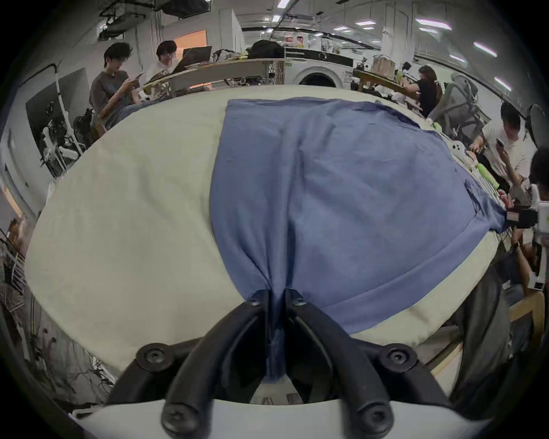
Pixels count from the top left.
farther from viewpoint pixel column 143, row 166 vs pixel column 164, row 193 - pixel column 143, row 166
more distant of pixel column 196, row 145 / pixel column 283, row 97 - pixel column 283, row 97
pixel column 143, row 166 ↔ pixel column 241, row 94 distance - 487mm
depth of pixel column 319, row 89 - 628mm
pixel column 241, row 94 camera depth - 479mm
